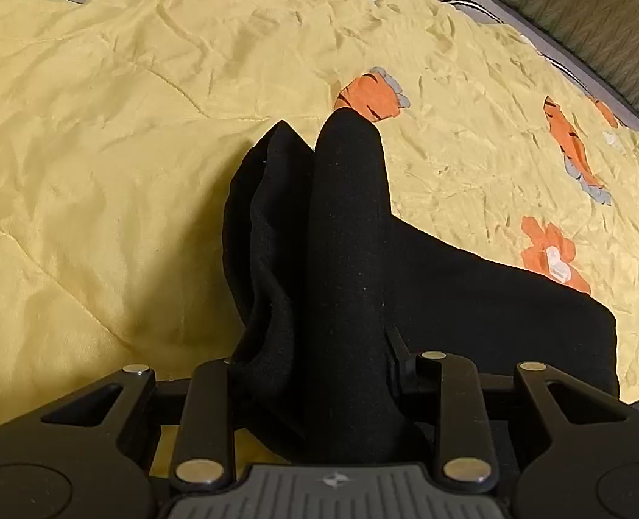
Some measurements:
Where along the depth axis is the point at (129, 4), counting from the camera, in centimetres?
Approximately 24.6 cm.
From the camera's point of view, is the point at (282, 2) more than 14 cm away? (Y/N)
Y
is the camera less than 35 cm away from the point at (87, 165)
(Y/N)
Y
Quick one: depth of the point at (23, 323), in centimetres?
Approximately 13.4 cm.
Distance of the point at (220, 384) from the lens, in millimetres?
91 mm from the camera.
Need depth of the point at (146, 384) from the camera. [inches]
Maybe 3.6 in.
